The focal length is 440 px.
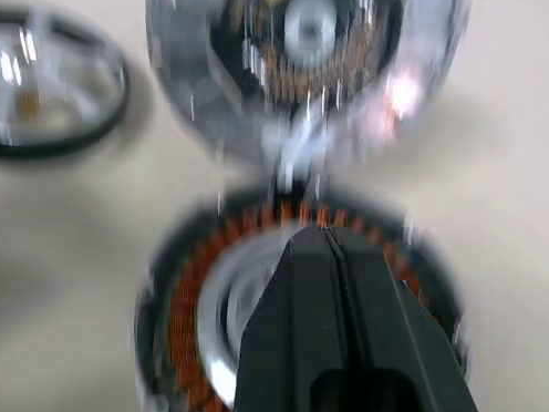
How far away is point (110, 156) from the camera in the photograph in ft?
0.61

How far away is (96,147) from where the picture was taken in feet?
0.61

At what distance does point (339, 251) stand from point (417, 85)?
86 mm

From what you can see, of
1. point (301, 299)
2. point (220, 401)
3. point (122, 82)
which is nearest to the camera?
point (301, 299)

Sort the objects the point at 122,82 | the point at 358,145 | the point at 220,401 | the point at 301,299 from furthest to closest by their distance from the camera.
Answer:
the point at 122,82
the point at 358,145
the point at 220,401
the point at 301,299

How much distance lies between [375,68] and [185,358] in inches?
4.13

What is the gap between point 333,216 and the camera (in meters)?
0.15

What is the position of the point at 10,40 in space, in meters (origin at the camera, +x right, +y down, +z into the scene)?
(-0.108, -0.068, 0.175)

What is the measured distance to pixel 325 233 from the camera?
0.09 m

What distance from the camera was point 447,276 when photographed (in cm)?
13.4

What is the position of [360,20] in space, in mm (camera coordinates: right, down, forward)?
(26, -57, 132)

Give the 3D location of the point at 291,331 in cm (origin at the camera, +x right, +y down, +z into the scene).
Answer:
(0.2, 1.8, 6.3)

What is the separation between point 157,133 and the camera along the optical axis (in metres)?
0.19

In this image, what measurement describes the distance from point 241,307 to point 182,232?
0.099ft

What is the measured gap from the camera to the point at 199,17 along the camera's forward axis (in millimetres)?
121

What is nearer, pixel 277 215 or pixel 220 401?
pixel 220 401

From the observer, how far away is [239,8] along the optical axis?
0.12 m

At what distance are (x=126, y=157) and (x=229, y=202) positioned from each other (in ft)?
0.21

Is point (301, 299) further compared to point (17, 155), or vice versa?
point (17, 155)

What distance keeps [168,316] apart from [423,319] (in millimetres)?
82

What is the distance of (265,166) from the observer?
14.6 centimetres

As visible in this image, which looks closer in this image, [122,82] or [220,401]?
[220,401]

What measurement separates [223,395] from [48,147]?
0.11 meters
